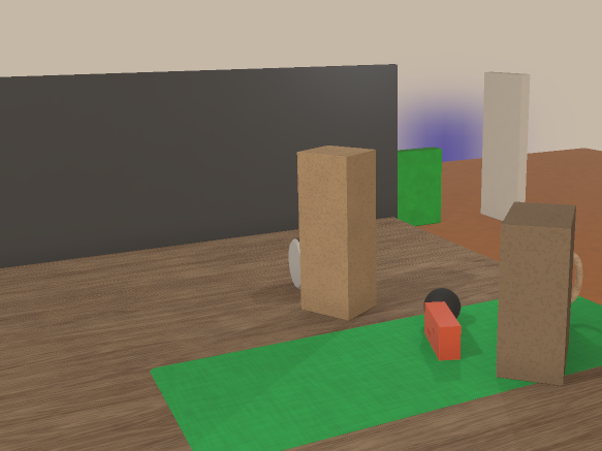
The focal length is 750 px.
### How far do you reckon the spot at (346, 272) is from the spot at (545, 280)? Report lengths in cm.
32.2

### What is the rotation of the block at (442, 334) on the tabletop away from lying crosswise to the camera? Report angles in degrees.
87

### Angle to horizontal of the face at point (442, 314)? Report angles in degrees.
0

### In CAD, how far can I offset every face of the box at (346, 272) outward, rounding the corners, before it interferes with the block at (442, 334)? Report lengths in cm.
11.8

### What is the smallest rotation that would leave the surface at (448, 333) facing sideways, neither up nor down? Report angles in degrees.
0

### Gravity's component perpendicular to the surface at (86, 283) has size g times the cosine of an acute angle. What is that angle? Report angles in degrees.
0

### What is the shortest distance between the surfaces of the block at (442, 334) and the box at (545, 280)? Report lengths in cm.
5.2

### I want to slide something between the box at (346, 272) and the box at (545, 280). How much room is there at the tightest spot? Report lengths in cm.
22.5

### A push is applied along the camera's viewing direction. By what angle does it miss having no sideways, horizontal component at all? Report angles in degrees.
76

